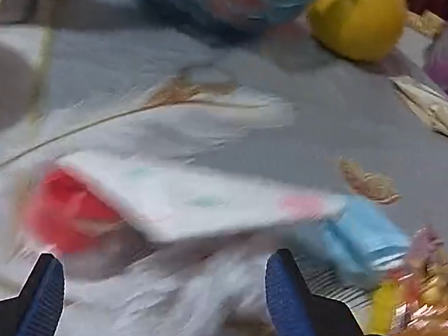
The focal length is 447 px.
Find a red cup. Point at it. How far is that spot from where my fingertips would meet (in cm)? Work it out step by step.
Where the fingertips would meet: at (167, 266), depth ~ 13.1 cm
Red cup: at (66, 218), depth ~ 17.3 cm
Forward = object depth - fingertip depth = 17.3 - 13.1 = 4.2 cm
Right of the fingertips ~ -4.0 cm
Down from the fingertips ~ -0.8 cm
Straight-line distance = sqrt(forward**2 + right**2 + down**2) = sqrt(4.2**2 + (-4.0)**2 + (-0.8)**2) = 5.9 cm
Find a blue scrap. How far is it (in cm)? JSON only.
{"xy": [354, 243], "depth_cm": 21.7}
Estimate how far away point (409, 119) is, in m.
0.441
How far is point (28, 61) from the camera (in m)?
0.303
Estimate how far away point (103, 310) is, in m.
0.178
